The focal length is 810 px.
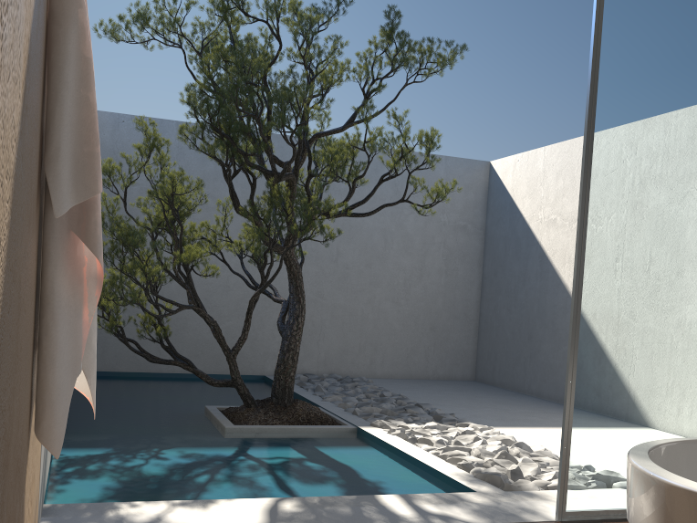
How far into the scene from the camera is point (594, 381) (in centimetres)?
377

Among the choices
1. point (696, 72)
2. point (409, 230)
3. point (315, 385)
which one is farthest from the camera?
point (409, 230)

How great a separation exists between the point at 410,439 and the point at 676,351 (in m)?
2.19

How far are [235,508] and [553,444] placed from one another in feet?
9.76

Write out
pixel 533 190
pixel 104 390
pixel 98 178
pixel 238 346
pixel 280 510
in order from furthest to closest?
pixel 533 190 > pixel 104 390 > pixel 238 346 > pixel 280 510 > pixel 98 178

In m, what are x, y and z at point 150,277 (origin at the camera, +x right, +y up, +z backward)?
(-1.31, -0.11, -5.37)

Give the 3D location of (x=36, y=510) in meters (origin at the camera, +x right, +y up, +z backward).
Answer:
(-1.09, -0.87, -2.79)

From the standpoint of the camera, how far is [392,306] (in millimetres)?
9736

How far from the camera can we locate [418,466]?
4.95 m

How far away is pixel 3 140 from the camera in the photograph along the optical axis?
1167mm

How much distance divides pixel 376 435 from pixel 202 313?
1.53 m

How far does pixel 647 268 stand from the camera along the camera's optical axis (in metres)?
3.88

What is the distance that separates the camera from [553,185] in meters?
8.74

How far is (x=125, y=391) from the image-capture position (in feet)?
25.0

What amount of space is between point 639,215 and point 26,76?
3.05 meters

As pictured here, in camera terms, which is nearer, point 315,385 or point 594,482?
point 594,482

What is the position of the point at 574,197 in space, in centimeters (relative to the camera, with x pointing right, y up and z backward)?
(233, 66, -834)

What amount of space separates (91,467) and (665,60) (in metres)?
3.67

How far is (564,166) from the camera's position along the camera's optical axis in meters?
8.57

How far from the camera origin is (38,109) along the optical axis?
1.97 meters

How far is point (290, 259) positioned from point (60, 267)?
4.17 meters

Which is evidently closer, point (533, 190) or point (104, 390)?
point (104, 390)
